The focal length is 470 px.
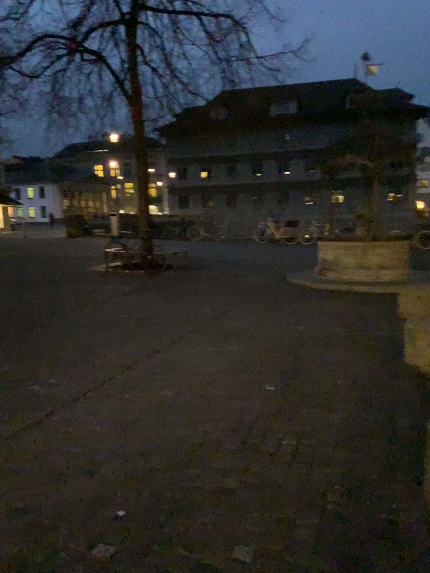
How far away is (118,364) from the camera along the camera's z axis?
4.17 m

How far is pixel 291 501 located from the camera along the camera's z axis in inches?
85.7

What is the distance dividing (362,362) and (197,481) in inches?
93.3

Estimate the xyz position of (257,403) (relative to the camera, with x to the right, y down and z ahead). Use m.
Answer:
(0.31, 0.88, 3.35)

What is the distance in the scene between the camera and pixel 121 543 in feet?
6.20

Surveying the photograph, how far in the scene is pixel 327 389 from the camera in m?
3.59

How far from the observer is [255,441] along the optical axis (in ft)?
9.09

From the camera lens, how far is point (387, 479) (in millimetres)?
2357

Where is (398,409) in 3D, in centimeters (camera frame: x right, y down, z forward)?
(127, 89, 322)

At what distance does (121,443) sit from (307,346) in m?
2.49

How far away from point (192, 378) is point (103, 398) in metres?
0.78

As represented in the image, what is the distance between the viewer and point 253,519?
2045 mm

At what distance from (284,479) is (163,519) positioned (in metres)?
0.66

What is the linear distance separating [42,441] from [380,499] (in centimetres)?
187

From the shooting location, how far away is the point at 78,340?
16.1 feet

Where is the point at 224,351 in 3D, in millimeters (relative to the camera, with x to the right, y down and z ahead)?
(97, 701, 4617)

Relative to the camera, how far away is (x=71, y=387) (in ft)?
11.8
